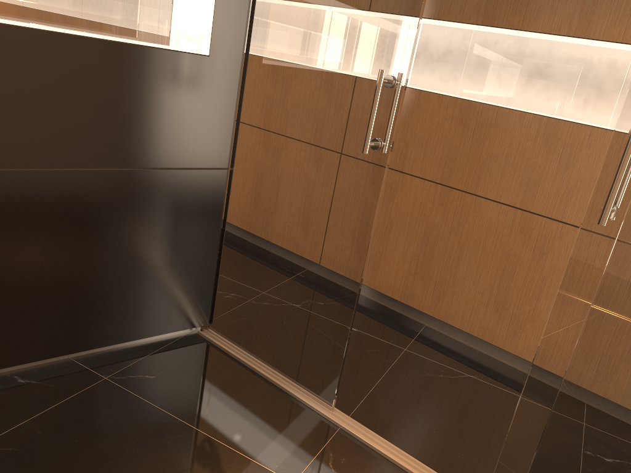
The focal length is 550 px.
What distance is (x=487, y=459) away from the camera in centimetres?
242

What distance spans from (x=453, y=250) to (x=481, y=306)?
1.22ft

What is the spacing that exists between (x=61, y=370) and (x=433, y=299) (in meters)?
2.16

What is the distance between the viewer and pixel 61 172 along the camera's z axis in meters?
2.20

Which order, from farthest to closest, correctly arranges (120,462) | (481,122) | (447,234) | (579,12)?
(447,234) → (481,122) → (579,12) → (120,462)

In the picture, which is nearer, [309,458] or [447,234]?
[309,458]

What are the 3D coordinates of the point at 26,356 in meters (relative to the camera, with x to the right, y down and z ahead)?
(-1.26, 0.52, 2.38)

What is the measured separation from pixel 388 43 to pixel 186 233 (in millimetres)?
1314

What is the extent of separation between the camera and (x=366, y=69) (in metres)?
2.14

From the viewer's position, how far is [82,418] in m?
2.21

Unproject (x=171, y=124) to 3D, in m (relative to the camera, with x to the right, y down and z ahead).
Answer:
(-0.64, -0.50, 2.43)

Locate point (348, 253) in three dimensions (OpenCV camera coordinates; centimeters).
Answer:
(14, 7, 233)

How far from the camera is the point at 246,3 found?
2.46 meters

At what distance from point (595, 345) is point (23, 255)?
215 centimetres

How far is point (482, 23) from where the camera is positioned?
9.97ft

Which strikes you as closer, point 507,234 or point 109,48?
point 109,48

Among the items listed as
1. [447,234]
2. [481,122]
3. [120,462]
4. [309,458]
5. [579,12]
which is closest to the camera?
[120,462]

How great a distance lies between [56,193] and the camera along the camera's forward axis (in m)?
2.21

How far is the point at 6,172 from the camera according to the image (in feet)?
6.78

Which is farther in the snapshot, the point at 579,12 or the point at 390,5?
the point at 579,12

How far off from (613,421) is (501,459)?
46cm

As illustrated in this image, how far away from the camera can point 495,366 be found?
3.24 metres

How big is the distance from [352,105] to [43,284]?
1497 mm
